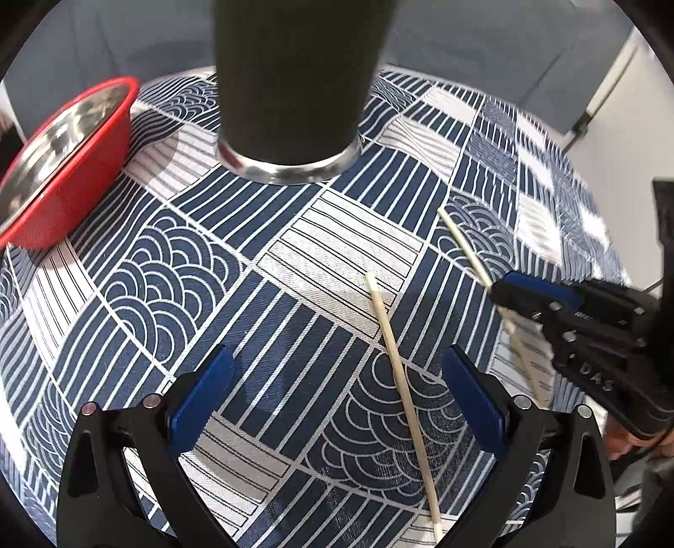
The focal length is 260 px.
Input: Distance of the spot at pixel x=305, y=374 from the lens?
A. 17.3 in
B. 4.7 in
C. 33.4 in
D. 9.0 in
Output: B
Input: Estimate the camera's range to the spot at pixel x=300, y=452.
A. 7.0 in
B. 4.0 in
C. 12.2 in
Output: B
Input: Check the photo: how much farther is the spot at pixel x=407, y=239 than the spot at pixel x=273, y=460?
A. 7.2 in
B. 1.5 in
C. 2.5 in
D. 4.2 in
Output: C
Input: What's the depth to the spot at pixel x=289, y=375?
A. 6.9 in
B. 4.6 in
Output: B
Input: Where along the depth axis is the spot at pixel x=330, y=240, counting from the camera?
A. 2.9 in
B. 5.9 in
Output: B
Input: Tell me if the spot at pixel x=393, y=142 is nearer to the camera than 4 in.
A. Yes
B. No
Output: B
